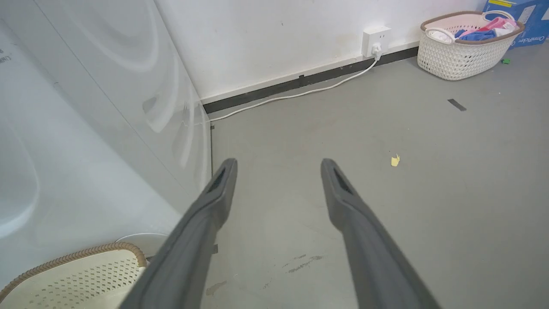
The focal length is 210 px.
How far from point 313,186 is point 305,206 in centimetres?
6.1

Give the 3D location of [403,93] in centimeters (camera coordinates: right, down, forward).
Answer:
(46.9, -20.7, 73.7)

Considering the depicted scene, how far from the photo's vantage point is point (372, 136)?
2.060ft

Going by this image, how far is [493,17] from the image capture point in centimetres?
71.6

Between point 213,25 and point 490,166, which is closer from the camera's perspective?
point 490,166

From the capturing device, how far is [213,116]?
813 millimetres

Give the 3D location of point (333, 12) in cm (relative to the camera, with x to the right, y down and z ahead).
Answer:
(20.4, -46.6, 69.3)

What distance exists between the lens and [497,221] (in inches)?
16.34

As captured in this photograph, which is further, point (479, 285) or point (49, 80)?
point (479, 285)

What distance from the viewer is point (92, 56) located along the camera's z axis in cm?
24.2

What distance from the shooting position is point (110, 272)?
39.6 cm

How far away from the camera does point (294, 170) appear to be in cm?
59.2

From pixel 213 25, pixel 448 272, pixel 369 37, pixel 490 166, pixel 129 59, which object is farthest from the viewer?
pixel 369 37

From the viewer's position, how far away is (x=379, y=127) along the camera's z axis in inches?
25.45

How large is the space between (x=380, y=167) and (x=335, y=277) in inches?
12.06

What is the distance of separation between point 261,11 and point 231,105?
1.104 feet

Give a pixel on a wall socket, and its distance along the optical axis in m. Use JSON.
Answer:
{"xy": [378, 38], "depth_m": 0.758}

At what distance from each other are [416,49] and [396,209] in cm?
75.2
